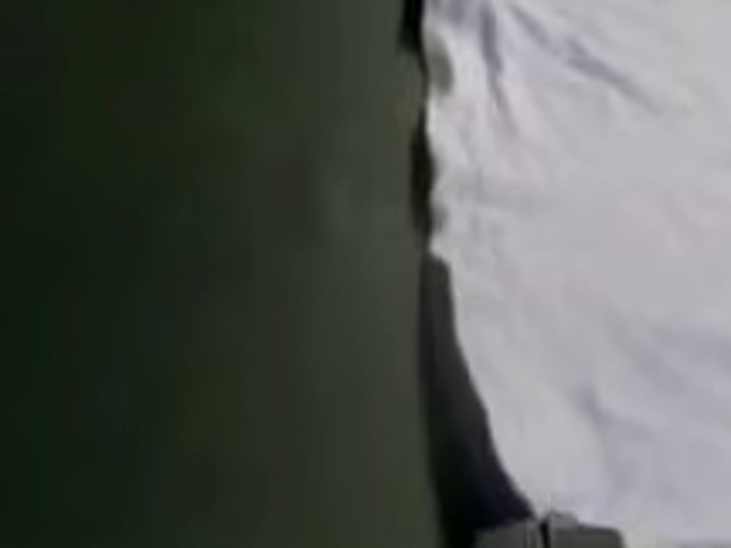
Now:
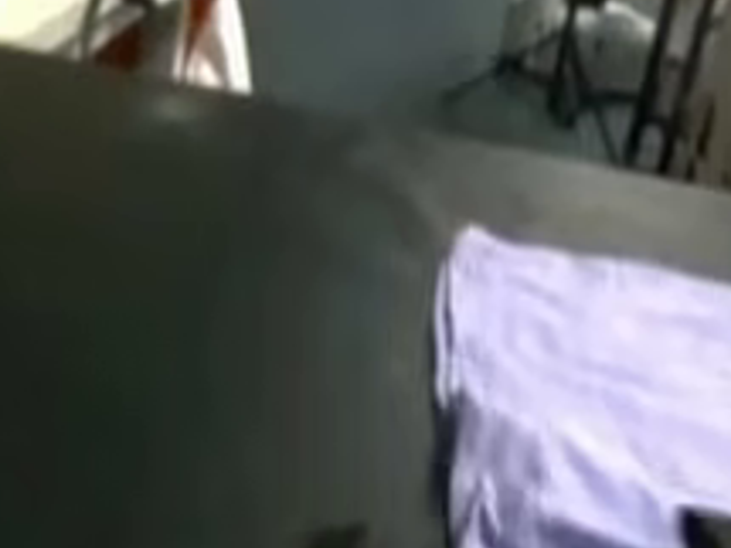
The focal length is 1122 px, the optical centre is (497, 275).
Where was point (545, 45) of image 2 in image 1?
out of view
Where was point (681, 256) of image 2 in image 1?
out of view
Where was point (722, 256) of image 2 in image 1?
out of view
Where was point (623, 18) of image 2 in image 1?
out of view
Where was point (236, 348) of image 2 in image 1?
out of view
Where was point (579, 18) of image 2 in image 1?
out of view
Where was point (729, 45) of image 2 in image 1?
out of view
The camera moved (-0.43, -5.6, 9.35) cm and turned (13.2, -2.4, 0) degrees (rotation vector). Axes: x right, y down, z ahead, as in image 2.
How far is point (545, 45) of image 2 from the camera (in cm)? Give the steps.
In image 1: out of view, so can't triangulate
Estimated depth ≈ 373.1 cm
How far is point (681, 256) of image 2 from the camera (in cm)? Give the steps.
In image 1: out of view, so can't triangulate
Estimated depth ≈ 52.7 cm
